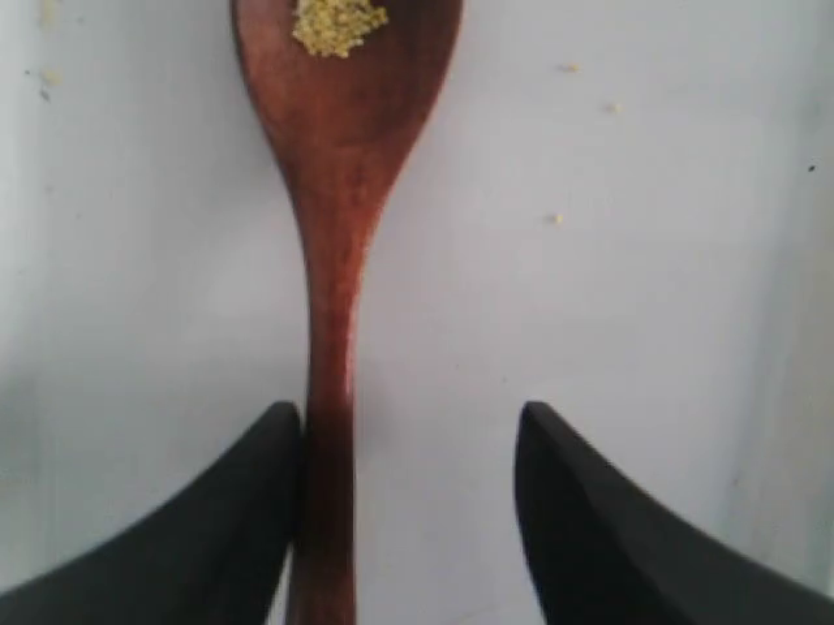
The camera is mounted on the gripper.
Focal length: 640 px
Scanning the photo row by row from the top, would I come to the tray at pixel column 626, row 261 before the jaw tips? Yes.
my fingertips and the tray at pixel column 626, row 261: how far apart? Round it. 6 centimeters.
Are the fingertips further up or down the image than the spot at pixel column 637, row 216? Down.
